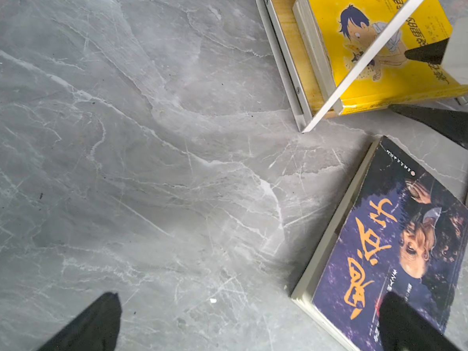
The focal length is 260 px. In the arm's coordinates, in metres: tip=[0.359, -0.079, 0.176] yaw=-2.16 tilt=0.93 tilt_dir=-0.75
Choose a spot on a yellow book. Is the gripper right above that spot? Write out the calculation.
Yellow book: at (343, 12)
Spot straight below the gripper: (210, 301)
Offset right in the picture: about 0.129 m
Offset up in the picture: about 0.279 m
Picture right, in the arm's axes = (cos(yaw), sin(yaw)) = (cos(-2.16), sin(-2.16)) = (-0.556, -0.831)
Picture up, in the arm's axes = (-sin(yaw), cos(yaw)) = (0.831, -0.556)
Move = offset right * picture right + offset up * picture up = 0.129 * (-0.556, -0.831) + 0.279 * (0.831, -0.556) = (0.160, -0.262) m
New position = tip + move = (0.359, -0.079) + (0.160, -0.262) = (0.519, -0.341) m
Distance to move = sqrt(0.160^2 + (-0.262)^2) = 0.307 m
Lined up (within 0.02 m)? 0.307 >= 0.02, so no
